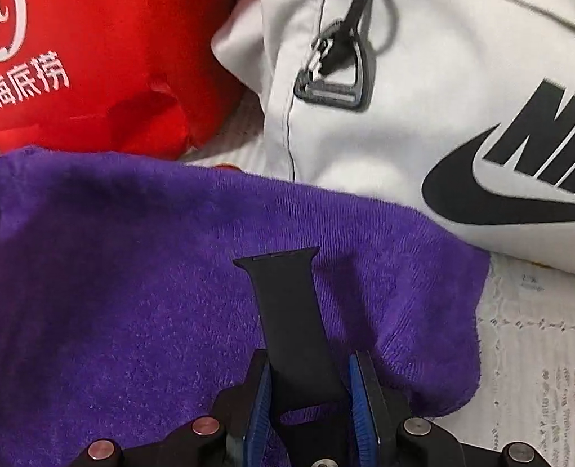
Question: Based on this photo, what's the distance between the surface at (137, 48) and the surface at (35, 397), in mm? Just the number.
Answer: 191

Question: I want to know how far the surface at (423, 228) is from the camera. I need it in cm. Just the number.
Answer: 14

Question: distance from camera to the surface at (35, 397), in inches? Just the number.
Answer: 5

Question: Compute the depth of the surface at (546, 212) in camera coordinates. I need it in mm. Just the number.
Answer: 124

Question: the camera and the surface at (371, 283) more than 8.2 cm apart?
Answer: yes

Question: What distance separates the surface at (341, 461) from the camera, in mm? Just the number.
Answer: 100

